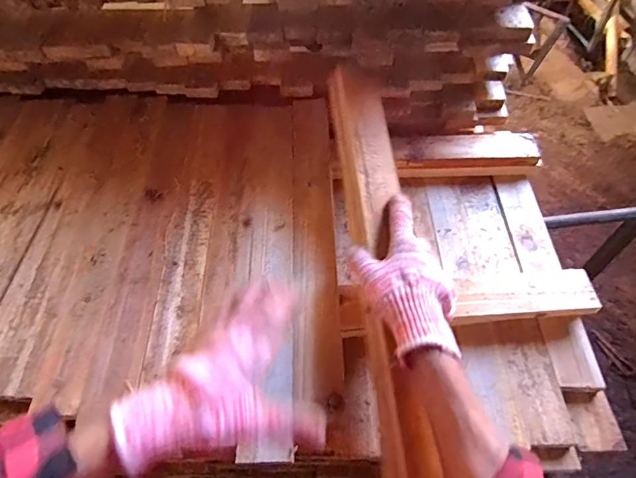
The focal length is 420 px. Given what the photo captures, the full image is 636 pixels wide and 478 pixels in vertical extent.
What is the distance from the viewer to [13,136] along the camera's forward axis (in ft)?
2.149

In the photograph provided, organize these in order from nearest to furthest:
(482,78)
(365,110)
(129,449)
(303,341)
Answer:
(129,449), (303,341), (365,110), (482,78)

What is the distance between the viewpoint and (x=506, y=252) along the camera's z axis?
58.6 centimetres

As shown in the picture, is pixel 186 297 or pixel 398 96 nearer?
pixel 186 297

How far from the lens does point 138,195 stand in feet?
1.875

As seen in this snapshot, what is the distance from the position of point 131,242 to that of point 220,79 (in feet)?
1.051

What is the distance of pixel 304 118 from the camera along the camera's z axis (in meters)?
0.650

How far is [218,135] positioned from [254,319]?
0.353 m

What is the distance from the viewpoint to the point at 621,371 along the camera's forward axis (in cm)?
204.9

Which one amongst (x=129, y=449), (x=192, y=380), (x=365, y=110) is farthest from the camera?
(x=365, y=110)

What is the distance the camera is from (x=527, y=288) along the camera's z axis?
51.1 centimetres

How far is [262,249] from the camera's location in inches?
20.28

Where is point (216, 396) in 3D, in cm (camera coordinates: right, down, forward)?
(-7.9, 12.2, 32.6)

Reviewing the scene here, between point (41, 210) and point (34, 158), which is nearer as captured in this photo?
point (41, 210)

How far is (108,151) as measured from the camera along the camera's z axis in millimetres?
631

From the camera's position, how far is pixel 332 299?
1.563 ft

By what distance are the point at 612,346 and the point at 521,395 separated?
2160 mm

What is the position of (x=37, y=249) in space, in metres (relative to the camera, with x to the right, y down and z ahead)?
(-0.349, 0.013, 0.524)

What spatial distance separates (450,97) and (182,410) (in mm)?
598

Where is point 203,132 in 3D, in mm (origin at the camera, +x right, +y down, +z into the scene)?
(-176, -163, 643)

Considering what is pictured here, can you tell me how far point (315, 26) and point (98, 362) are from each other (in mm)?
537

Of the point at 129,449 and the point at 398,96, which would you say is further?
the point at 398,96

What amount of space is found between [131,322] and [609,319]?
2.543m
